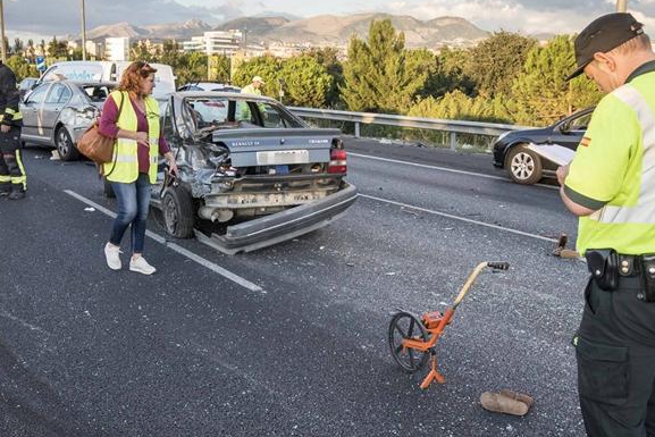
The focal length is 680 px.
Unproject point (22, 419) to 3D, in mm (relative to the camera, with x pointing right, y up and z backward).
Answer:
(-1654, -1089, -3678)

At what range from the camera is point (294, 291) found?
5.92m

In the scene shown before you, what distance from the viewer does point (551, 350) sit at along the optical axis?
472 centimetres

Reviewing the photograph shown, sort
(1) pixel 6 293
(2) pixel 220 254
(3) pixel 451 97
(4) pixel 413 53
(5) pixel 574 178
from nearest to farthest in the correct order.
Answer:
(5) pixel 574 178, (1) pixel 6 293, (2) pixel 220 254, (3) pixel 451 97, (4) pixel 413 53

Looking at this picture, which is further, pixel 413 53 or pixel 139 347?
pixel 413 53

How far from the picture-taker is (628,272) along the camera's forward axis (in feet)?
8.27

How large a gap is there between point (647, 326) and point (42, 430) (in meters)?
2.96

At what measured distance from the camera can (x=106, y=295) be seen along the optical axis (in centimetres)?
575

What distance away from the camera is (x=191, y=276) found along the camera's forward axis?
6.36 metres

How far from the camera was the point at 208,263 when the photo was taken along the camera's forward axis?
22.2 ft

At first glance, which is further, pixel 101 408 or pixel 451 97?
pixel 451 97

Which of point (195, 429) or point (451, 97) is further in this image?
point (451, 97)

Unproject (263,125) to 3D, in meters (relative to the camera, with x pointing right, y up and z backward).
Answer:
(-0.72, 1.04, -7.68)

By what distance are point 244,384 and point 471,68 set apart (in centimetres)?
6947

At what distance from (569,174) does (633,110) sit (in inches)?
12.3

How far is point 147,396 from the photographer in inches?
157

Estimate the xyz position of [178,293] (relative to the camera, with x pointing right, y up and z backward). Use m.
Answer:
(-1.28, -0.65, -5.87)

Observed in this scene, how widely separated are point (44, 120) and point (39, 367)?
1154 centimetres

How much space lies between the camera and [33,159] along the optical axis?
46.5ft

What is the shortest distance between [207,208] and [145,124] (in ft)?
3.78

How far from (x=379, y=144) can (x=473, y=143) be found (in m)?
3.03

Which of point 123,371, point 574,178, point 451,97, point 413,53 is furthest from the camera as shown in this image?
point 413,53

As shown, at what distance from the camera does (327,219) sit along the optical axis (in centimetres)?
719
